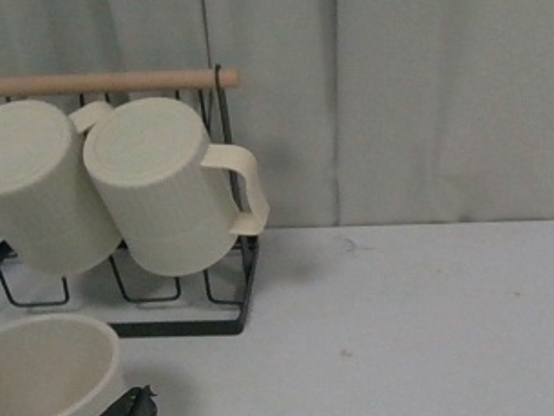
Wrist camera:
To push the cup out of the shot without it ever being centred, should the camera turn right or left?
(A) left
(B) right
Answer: (B) right
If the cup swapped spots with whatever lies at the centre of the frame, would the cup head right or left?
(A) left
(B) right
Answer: (B) right
